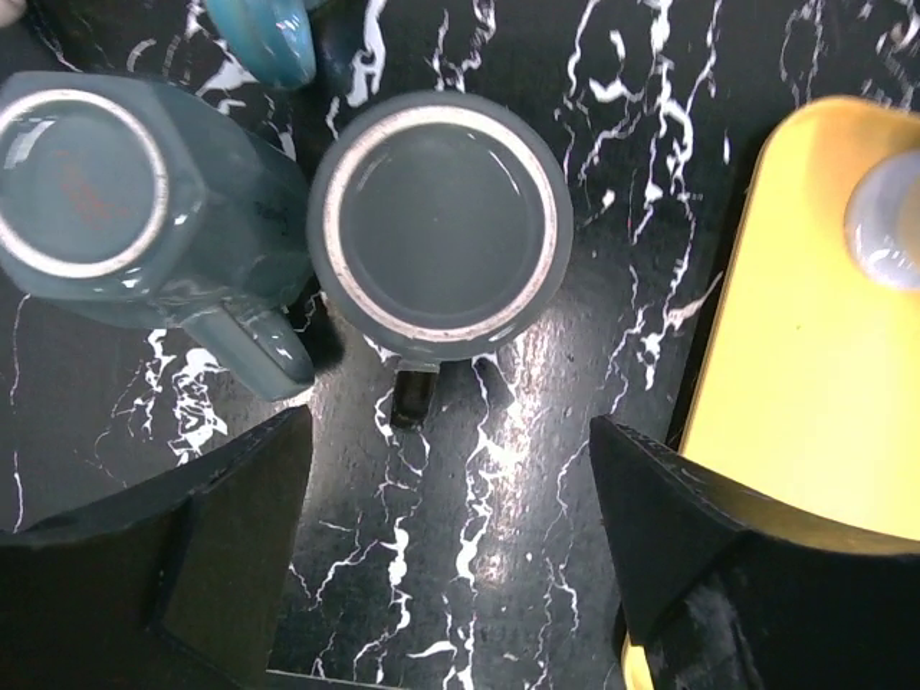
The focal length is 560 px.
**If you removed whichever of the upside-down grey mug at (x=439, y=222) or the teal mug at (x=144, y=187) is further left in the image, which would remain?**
the upside-down grey mug

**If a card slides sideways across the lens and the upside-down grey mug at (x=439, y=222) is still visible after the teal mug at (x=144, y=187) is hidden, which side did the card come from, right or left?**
left

